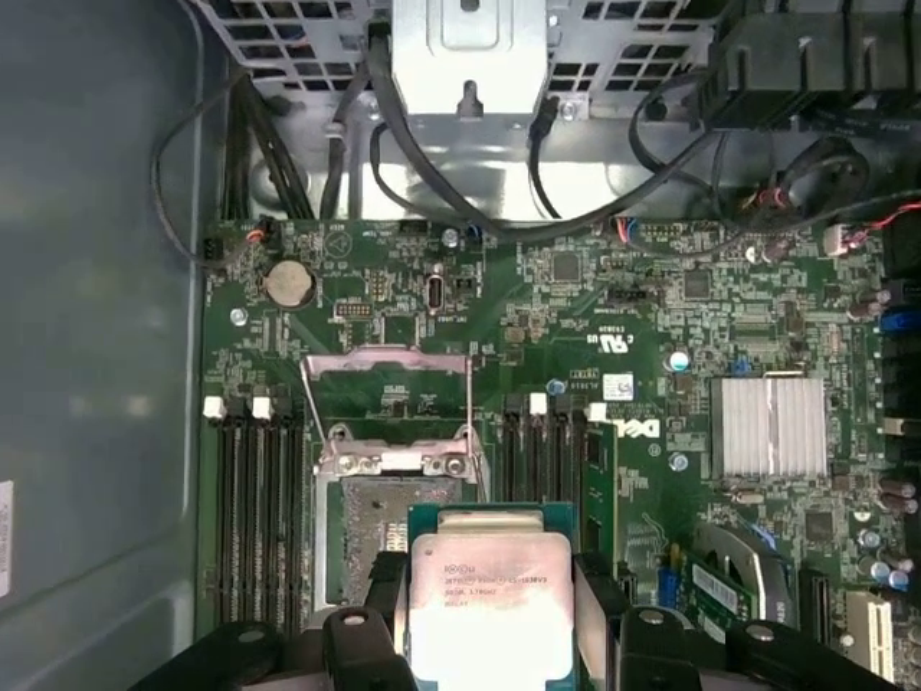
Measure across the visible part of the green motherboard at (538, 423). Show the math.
Physical span ~ 29.7 cm
Opposite edges: (202, 428), (877, 418)
Apparent span = sqrt((877 - 202)**2 + (428 - 418)**2) = 675 px
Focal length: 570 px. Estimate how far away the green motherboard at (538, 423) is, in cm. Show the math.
Depth = focal length * physical span / apparent span = 570 * 29.7 / 675 = 25.1 cm
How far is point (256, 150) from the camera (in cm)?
27.6
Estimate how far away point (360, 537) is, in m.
0.246
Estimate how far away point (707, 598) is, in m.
0.207
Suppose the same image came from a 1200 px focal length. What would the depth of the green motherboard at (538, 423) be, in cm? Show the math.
Depth = focal length * physical span / apparent span = 1200 * 29.7 / 675 = 52.8 cm
